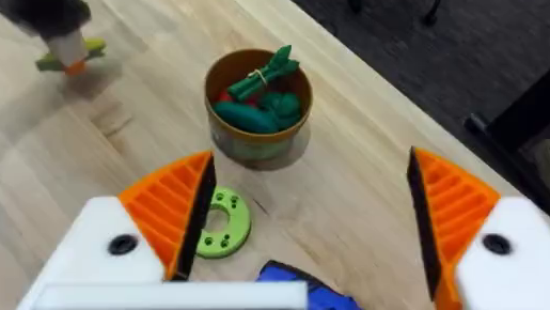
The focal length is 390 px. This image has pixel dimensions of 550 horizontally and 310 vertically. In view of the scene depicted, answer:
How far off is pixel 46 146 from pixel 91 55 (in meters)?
0.137

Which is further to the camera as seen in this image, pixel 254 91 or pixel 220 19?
pixel 220 19

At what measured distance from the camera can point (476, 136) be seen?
1698mm

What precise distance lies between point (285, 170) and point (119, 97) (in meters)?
0.266

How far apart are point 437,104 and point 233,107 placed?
153.6 centimetres

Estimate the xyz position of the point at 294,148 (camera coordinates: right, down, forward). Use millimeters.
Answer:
(29, -11, 577)

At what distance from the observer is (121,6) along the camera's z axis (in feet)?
2.202

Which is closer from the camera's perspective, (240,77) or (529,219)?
(529,219)

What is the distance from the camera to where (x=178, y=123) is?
1.886 feet

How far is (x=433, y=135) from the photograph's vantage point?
0.619 metres

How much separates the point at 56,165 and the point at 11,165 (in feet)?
0.170

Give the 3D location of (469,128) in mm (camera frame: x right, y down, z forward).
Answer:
(878, -118, 1711)

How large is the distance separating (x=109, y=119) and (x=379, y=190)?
1.306 feet

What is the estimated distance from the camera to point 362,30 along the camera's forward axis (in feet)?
6.398

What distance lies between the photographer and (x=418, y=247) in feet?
1.730

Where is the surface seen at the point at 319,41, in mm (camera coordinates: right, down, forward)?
(81, -204, 689)

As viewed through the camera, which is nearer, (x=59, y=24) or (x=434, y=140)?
(x=59, y=24)

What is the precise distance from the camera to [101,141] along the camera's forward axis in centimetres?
54.9

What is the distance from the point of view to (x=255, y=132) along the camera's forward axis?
0.510 m

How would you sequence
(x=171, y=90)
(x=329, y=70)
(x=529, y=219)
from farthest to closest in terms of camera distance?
(x=329, y=70) → (x=171, y=90) → (x=529, y=219)

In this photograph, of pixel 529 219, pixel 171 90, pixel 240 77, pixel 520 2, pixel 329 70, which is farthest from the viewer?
pixel 520 2

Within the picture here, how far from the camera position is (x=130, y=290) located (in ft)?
0.332

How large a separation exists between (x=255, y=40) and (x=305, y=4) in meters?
1.447
